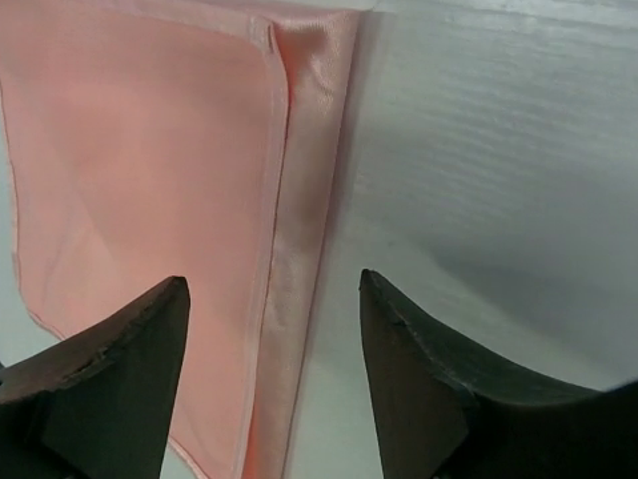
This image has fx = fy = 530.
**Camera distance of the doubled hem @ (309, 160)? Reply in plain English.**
Measured from the camera, the doubled hem @ (309, 160) is 7.0 inches away.

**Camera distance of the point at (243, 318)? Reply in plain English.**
Measured from the camera, the point at (243, 318) is 9.0 inches away.

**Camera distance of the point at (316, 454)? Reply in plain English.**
Measured from the camera, the point at (316, 454) is 9.0 inches away.

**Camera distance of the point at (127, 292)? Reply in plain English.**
Measured from the camera, the point at (127, 292) is 11.3 inches away.

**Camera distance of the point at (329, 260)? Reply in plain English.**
Measured from the camera, the point at (329, 260) is 7.4 inches away.

